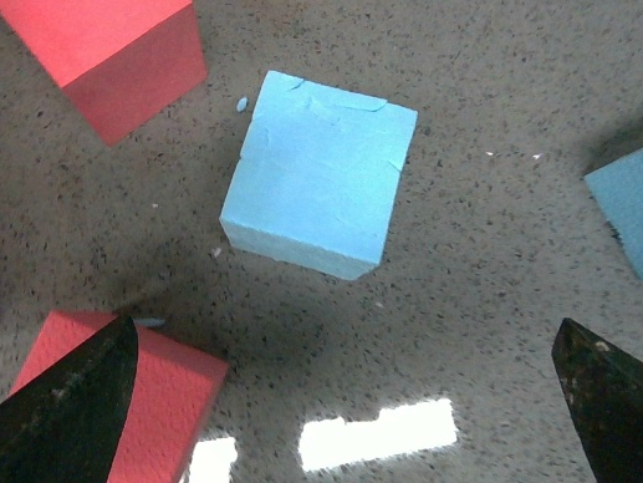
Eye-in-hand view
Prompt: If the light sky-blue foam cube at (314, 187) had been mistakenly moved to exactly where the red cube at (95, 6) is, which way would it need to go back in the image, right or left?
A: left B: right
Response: B: right

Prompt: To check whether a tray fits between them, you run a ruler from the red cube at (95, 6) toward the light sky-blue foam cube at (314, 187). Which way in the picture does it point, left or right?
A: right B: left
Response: A: right

